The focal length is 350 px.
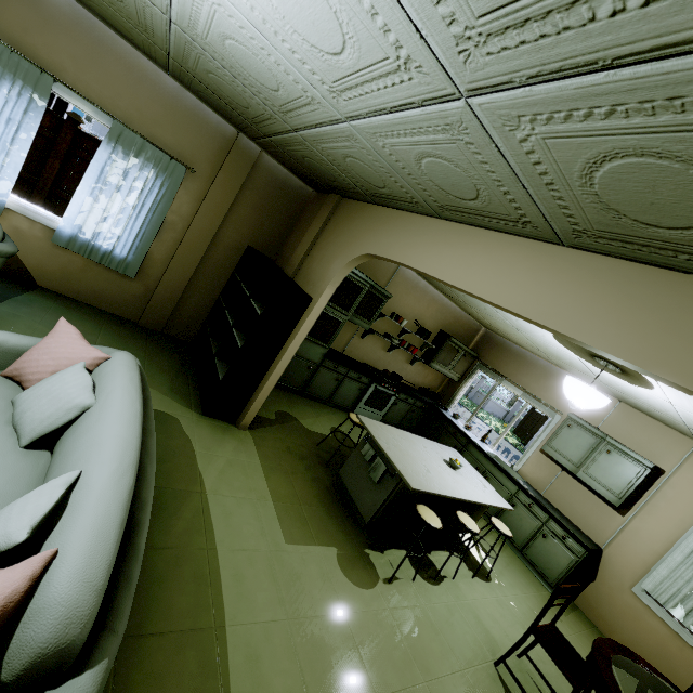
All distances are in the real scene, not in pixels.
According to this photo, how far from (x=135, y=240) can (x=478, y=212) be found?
4.04 m

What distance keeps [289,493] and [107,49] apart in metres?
4.81

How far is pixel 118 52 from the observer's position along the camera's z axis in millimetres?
3537

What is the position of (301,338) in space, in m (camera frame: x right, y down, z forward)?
(-0.48, -0.09, 3.70)

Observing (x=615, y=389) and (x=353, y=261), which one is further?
(x=615, y=389)

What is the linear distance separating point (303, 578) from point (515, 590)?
10.6 feet

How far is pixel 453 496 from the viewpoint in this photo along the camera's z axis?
3555 mm

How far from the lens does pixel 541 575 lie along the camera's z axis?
193 inches

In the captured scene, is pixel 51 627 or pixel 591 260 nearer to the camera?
pixel 51 627

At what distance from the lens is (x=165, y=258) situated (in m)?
4.52

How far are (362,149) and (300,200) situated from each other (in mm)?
2827

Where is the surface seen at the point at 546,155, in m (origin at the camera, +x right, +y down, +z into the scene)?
(0.72, -0.69, 1.25)

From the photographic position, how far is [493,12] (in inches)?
34.6

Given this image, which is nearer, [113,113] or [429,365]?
[113,113]

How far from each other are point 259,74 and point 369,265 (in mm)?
3801

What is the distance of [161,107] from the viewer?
3.86 m

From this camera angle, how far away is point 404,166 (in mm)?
2119

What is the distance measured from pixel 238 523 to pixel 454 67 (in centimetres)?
304

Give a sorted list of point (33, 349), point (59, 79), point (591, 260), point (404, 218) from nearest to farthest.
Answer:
1. point (591, 260)
2. point (33, 349)
3. point (404, 218)
4. point (59, 79)

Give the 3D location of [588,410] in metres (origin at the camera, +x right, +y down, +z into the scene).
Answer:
(3.99, 1.06, 5.71)

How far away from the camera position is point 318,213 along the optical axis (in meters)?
4.31

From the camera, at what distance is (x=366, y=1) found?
1099 millimetres

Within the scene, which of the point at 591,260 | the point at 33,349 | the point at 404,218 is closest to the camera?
the point at 591,260
